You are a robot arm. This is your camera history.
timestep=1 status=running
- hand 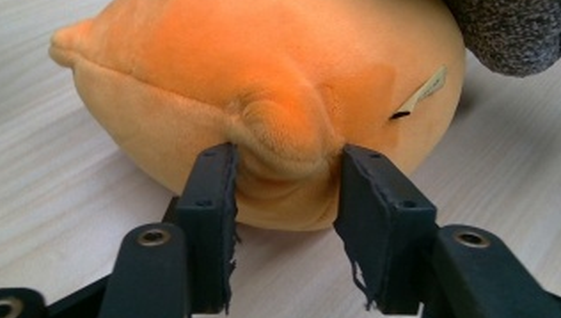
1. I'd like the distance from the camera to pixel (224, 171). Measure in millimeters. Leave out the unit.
86
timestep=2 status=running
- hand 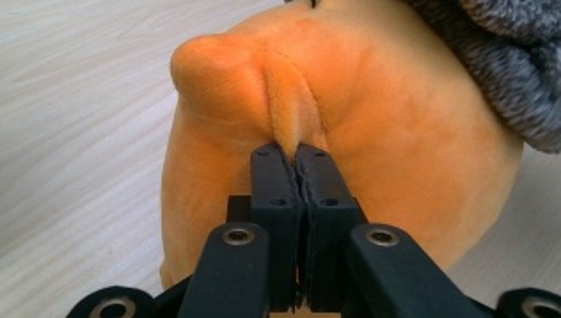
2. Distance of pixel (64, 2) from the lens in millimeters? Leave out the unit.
284
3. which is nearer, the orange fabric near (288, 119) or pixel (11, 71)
orange fabric near (288, 119)
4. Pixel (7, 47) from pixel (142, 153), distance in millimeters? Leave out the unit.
135
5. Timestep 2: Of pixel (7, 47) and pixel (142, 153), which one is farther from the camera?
pixel (7, 47)
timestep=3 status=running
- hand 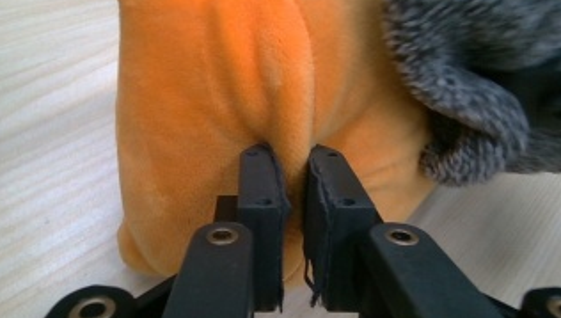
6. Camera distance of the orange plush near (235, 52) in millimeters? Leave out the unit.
89
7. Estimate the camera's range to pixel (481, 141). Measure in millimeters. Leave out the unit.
115
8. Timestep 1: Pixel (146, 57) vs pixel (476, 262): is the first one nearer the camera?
No.
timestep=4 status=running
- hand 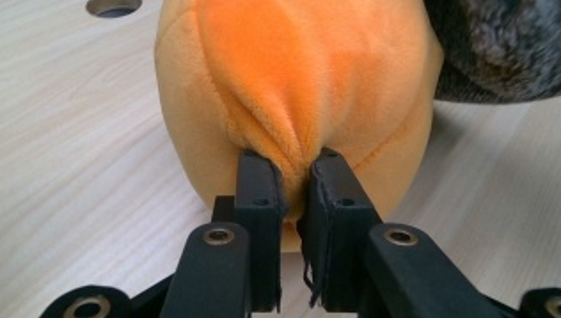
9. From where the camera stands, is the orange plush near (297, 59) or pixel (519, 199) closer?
orange plush near (297, 59)
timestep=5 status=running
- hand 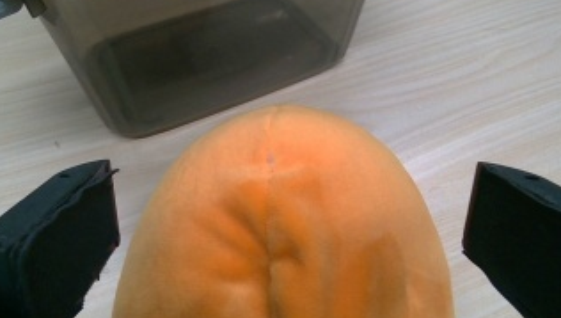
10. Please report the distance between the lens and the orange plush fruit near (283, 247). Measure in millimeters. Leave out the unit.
113
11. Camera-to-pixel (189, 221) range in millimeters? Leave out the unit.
124
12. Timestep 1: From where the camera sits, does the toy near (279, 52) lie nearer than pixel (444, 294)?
No.
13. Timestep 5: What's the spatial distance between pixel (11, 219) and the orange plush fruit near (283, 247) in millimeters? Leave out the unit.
70
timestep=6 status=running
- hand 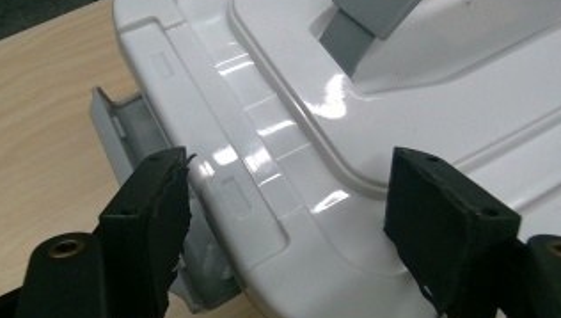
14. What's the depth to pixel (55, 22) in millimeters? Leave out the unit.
309
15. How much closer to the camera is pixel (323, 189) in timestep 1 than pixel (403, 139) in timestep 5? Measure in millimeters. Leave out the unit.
165
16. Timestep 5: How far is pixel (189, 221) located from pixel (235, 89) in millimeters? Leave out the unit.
158
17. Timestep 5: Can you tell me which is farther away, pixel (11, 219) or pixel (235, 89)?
pixel (235, 89)
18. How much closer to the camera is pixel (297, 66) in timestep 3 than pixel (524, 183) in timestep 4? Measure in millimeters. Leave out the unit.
153
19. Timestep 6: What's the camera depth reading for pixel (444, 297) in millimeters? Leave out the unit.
80
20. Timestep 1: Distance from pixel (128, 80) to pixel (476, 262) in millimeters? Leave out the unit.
100
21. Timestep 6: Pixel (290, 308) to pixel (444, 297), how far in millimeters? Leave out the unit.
33
